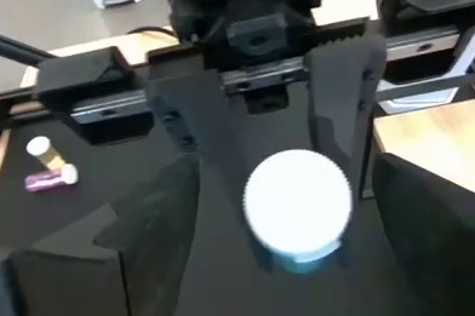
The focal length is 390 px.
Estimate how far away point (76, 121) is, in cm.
16.9
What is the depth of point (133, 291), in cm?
6.1
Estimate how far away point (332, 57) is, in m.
0.148
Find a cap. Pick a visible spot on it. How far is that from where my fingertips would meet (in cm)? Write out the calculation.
Where the fingertips would meet: pixel (285, 168), depth ≈ 10.9 cm
Cap: pixel (297, 201), depth ≈ 10.2 cm
Forward = object depth - fingertip depth = 10.2 - 10.9 = -0.7 cm
Right of the fingertips ≈ 0.3 cm
Down from the fingertips ≈ 0.8 cm
Straight-line distance = sqrt(forward^2 + right^2 + down^2) = sqrt((-0.7)^2 + 0.3^2 + 0.8^2) = 1.1 cm
